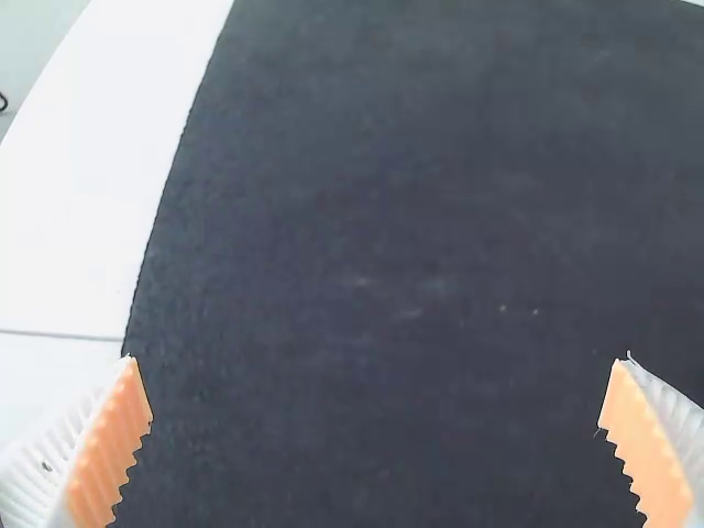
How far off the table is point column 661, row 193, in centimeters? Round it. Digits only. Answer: 0
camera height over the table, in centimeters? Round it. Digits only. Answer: 39
